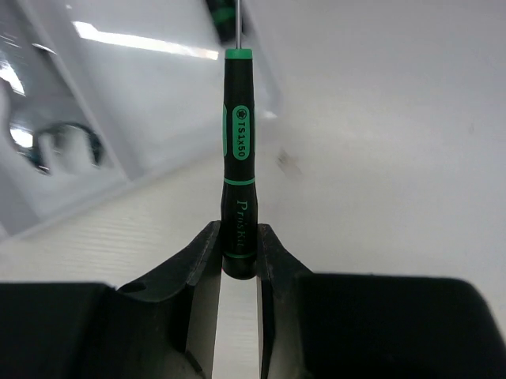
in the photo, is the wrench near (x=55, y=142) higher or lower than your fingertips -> The wrench near (x=55, y=142) is higher in the photo.
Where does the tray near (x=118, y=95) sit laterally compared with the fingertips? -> Something like 7.8 centimeters left.
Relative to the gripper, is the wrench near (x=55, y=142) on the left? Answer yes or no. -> yes
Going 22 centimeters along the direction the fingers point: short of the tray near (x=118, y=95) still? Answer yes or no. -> no
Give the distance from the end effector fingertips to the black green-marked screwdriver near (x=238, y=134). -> Looks like 5.1 centimeters.
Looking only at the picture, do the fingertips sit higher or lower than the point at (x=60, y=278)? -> In the picture, the fingertips appear higher than the point at (x=60, y=278).
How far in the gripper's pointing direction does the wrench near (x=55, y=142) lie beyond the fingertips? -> Estimated 6.9 centimeters.
